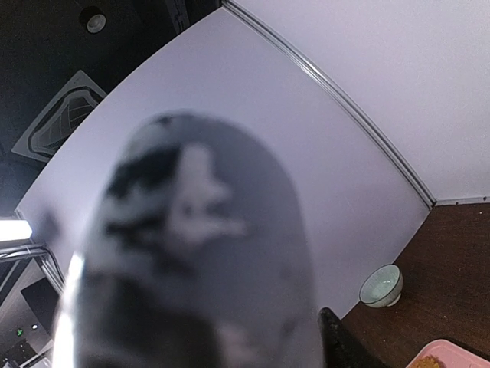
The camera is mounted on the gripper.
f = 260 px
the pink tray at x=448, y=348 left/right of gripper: Right
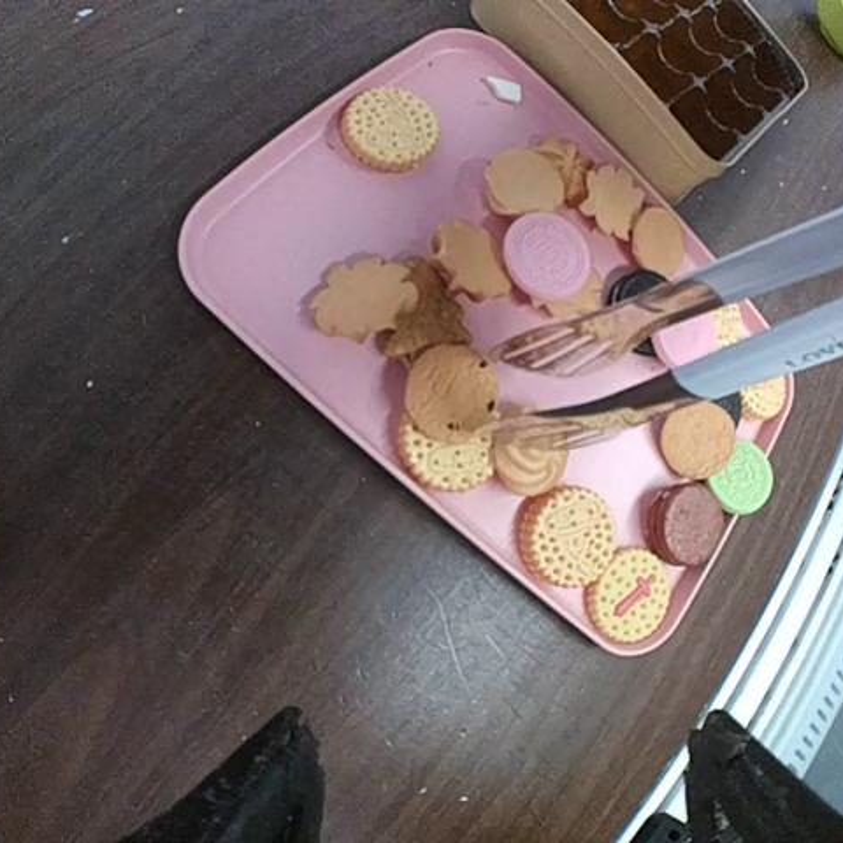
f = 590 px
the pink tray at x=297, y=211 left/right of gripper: Left
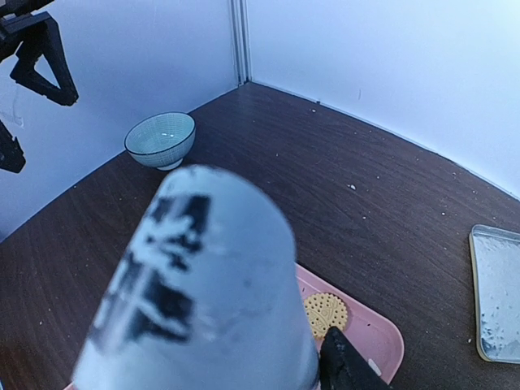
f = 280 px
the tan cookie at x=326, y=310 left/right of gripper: Right
